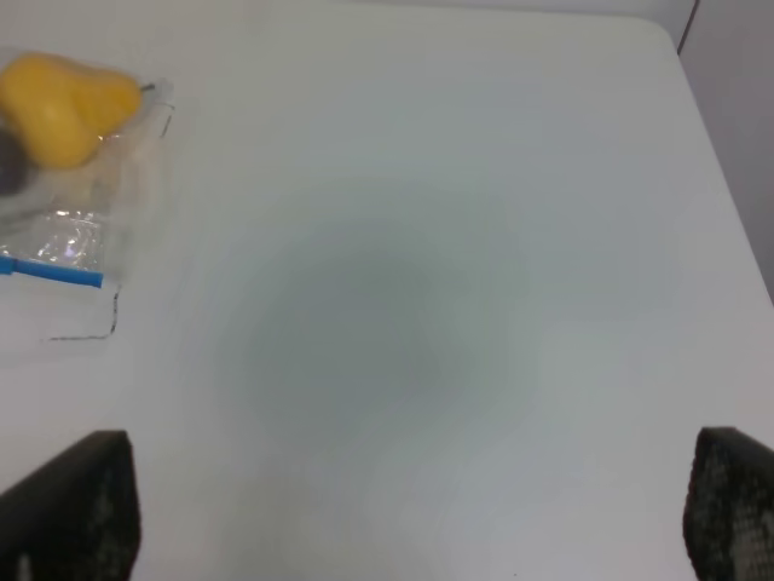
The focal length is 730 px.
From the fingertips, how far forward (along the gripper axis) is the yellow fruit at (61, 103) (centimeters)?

Still 39.5 centimeters.

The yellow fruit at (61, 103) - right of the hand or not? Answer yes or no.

no

